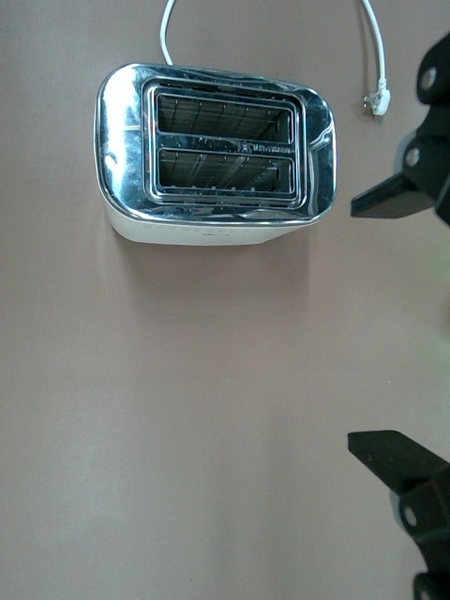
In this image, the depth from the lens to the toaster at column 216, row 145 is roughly three hundred fifty-six millimetres.
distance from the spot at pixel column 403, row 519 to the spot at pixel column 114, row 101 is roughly three hundred sixty-seven millimetres
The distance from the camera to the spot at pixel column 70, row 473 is four hundred ninety-two millimetres.
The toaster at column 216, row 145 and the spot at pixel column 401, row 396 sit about five hundred twenty-five millimetres from each other.
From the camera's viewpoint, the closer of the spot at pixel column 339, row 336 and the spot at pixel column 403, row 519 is the spot at pixel column 403, row 519.
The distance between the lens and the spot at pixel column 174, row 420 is five hundred twenty-seven millimetres.
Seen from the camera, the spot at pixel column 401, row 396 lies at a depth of six hundred twenty-seven millimetres.
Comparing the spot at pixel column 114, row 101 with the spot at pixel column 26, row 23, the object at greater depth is the spot at pixel column 26, row 23.
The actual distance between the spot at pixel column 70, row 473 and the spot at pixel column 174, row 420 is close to one hundred fifty-five millimetres.
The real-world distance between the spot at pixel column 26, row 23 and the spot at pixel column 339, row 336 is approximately six hundred twenty-eight millimetres.
